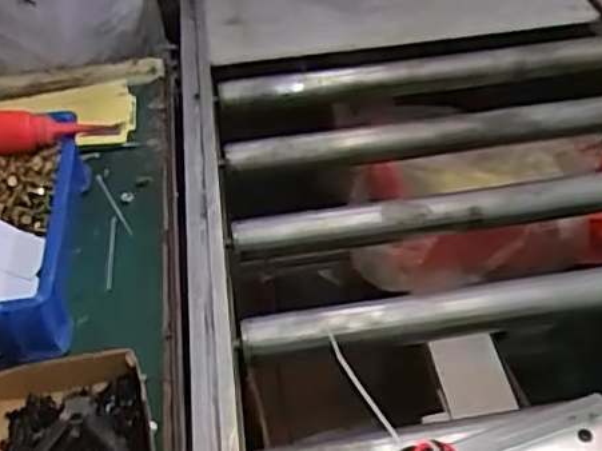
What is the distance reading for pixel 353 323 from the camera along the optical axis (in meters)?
0.765

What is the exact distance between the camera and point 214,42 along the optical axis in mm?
1123

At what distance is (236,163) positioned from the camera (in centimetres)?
96.7

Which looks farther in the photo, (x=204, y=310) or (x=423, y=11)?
(x=423, y=11)

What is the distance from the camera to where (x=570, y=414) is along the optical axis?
434mm

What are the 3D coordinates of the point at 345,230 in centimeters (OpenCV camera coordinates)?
(5.1, 0.5, 88.1)

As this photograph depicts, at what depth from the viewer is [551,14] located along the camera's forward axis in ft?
3.787

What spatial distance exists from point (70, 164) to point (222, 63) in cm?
37.1

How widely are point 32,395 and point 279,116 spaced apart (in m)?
0.572

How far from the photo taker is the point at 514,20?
115.6cm

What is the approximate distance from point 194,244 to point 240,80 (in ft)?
1.126

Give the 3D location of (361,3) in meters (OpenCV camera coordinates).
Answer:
(0.094, -0.346, 1.193)

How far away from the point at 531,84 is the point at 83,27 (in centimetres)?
65.4

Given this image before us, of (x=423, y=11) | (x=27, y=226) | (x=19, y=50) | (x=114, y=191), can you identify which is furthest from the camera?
(x=423, y=11)

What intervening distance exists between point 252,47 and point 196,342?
1.647ft

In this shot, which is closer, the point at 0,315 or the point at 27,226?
the point at 0,315

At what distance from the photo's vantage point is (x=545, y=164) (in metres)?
1.119

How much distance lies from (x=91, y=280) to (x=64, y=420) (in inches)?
6.96

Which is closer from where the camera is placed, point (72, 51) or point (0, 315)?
point (0, 315)

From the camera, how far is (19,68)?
1.058 meters

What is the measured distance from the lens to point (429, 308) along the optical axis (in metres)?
0.768

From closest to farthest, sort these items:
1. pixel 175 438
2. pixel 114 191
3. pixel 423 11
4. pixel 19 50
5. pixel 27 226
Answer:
pixel 175 438 < pixel 27 226 < pixel 114 191 < pixel 19 50 < pixel 423 11

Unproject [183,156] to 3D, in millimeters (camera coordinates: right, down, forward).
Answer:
(-139, -82, 912)
